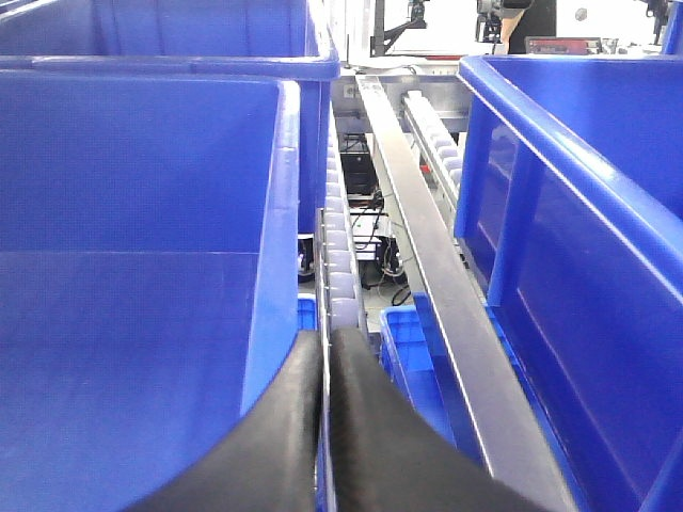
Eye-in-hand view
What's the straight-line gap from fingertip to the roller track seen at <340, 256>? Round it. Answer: 39 cm
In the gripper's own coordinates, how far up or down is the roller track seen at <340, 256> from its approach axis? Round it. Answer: down 14 cm
